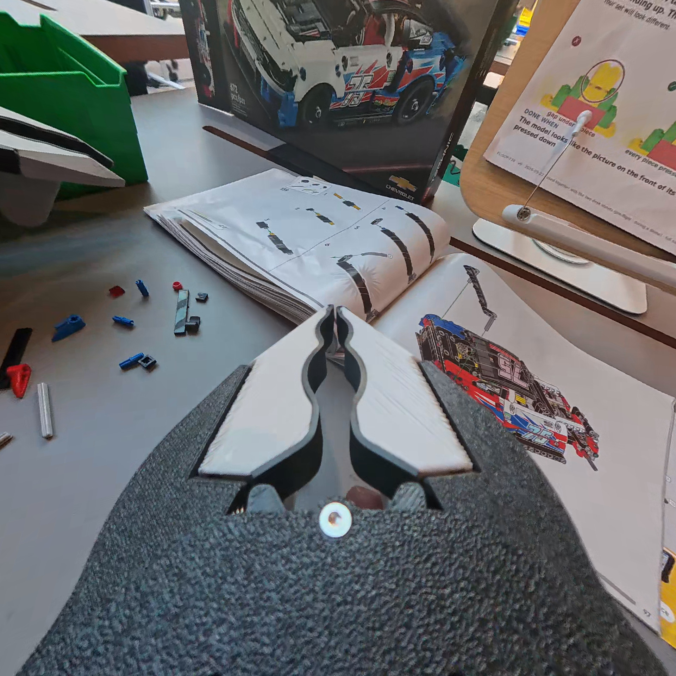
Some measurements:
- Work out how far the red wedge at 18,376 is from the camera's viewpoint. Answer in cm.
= 18.3
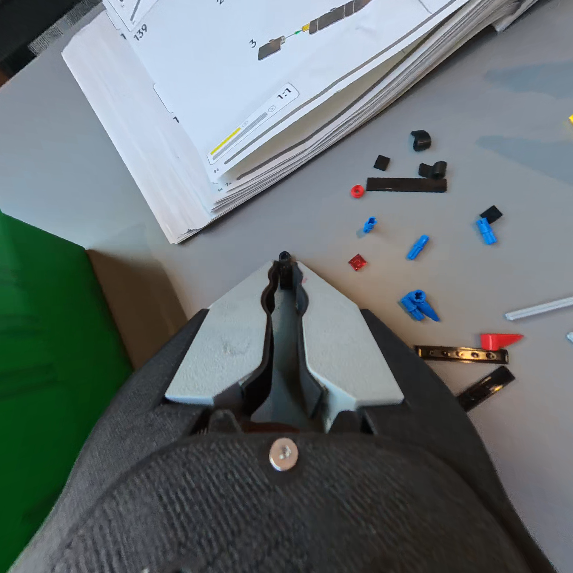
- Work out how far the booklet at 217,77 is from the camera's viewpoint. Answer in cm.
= 15.8
